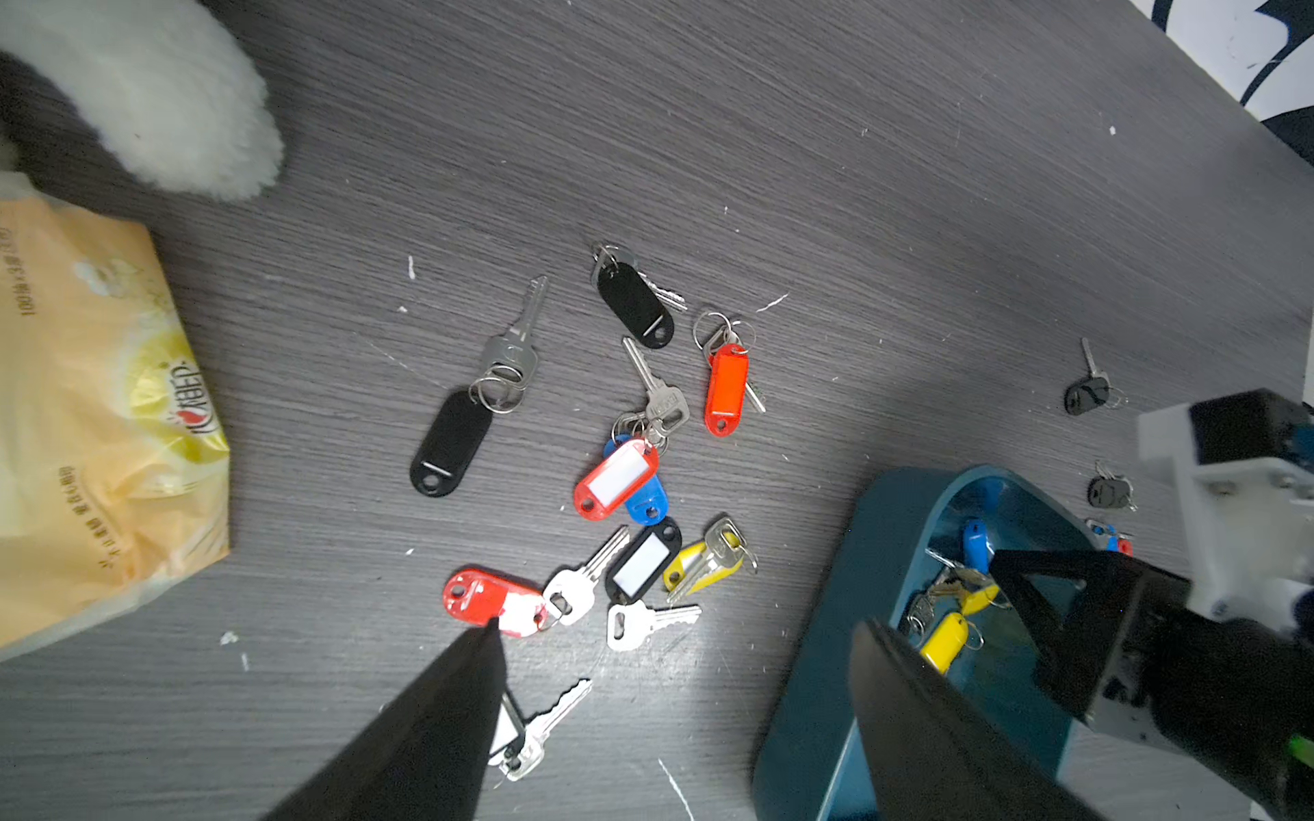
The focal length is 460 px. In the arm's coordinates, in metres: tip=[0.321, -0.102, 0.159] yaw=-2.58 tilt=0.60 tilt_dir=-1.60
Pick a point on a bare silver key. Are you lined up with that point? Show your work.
Bare silver key: at (517, 765)
Where the gripper would land, going straight down: (563, 511)
Error right in the image: about -0.022 m
Error up in the image: about -0.115 m
Image right, in the arm's axes = (cos(yaw), sin(yaw)) = (cos(-2.58), sin(-2.58)) = (-0.846, -0.533)
Image up, in the arm's axes = (-sin(yaw), cos(yaw)) = (0.533, -0.846)
Move = error right * image right + error up * image up = -0.022 * (-0.846, -0.533) + (-0.115) * (0.533, -0.846) = (-0.043, 0.109) m
Target = tip + move = (0.321, -0.102) + (-0.043, 0.109) = (0.278, 0.007) m
Length of the move = sqrt((-0.043)^2 + 0.109^2) = 0.117 m
Lined up (within 0.02 m)? 0.117 >= 0.02, so no
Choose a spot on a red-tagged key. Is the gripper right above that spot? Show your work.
Red-tagged key: at (627, 468)
Where the gripper would land, going straight down: (563, 511)
Error right in the image: about 0.030 m
Error up in the image: about 0.020 m
Image right, in the arm's axes = (cos(yaw), sin(yaw)) = (cos(-2.58), sin(-2.58)) = (-0.846, -0.533)
Image up, in the arm's axes = (-sin(yaw), cos(yaw)) = (0.533, -0.846)
Move = error right * image right + error up * image up = 0.030 * (-0.846, -0.533) + 0.020 * (0.533, -0.846) = (-0.015, -0.033) m
Target = tip + move = (0.321, -0.102) + (-0.015, -0.033) = (0.306, -0.135) m
Length of the move = sqrt((-0.015)^2 + (-0.033)^2) = 0.036 m
Lined up (within 0.02 m)? 0.036 >= 0.02, so no
